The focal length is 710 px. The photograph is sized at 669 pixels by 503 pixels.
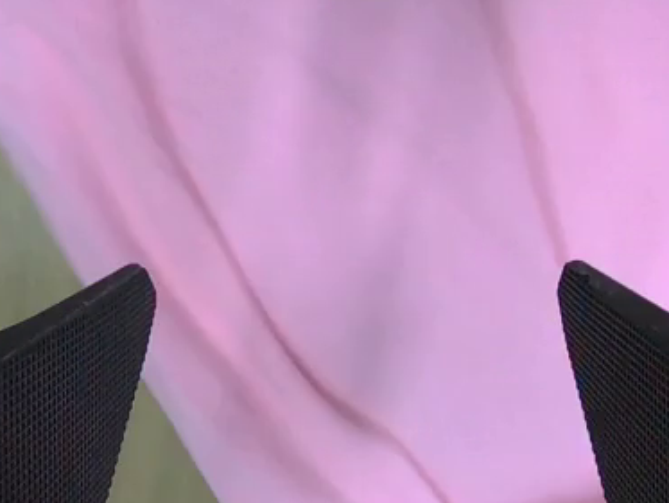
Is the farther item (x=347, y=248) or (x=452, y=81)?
(x=347, y=248)

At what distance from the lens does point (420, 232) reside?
0.259m

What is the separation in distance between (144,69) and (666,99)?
0.184 m

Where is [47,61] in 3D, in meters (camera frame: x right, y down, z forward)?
(-0.096, -0.063, 0.236)

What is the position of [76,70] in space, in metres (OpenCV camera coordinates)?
(-0.087, -0.061, 0.237)

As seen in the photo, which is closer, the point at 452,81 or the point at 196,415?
the point at 452,81

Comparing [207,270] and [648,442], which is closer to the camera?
[648,442]

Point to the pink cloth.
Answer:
(393, 110)

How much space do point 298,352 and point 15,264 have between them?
108 millimetres

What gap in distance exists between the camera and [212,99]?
0.789 ft

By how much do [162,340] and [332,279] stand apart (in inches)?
2.69

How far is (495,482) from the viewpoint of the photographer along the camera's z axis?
298 mm

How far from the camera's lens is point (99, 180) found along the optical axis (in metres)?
0.251

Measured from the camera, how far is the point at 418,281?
0.265 m

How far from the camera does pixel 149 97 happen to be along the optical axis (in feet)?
0.789

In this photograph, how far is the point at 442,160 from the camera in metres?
0.249

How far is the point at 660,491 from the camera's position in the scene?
0.321ft

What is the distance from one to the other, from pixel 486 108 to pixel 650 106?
6.0cm
